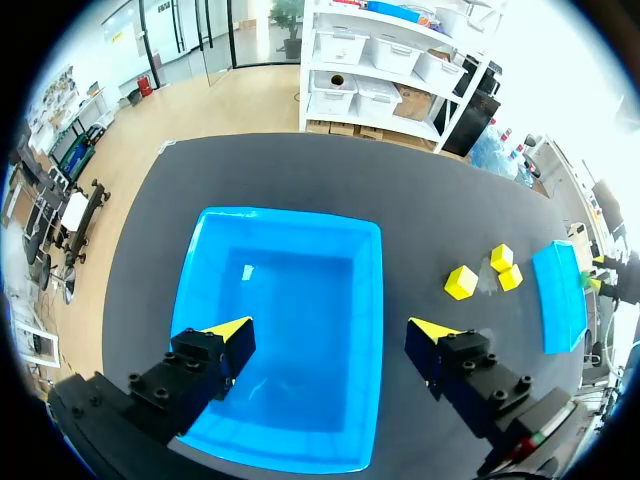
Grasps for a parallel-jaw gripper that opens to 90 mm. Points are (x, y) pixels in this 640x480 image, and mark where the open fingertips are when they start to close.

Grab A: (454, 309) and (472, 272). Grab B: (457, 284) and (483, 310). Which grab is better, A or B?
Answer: A

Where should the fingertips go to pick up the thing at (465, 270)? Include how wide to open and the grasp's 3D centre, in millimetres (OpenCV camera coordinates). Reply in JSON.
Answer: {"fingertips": [[456, 265], [462, 303]], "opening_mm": 54, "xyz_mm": [178, 54, 245]}

